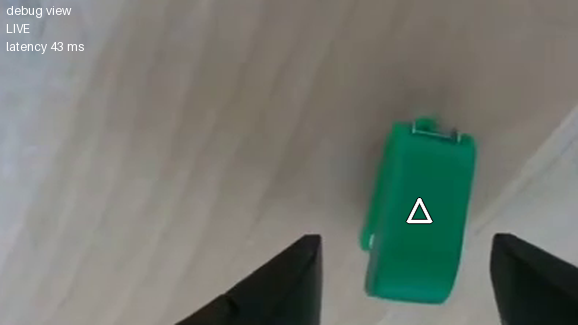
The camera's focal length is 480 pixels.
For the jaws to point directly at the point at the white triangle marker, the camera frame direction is up.
